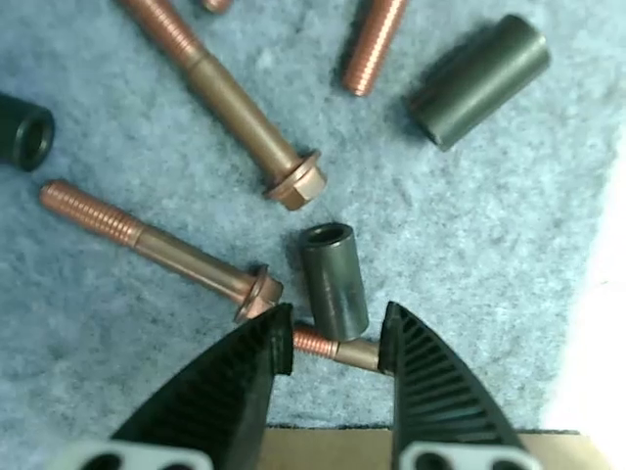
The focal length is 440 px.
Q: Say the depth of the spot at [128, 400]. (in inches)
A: 6.4 in
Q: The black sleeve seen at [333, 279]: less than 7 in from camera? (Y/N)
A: Y
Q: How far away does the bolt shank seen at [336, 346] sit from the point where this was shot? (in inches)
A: 6.0 in
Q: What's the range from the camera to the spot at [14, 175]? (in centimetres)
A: 12.7 cm
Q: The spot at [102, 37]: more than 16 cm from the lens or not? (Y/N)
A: N
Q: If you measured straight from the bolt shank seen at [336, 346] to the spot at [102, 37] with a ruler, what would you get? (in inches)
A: 4.5 in
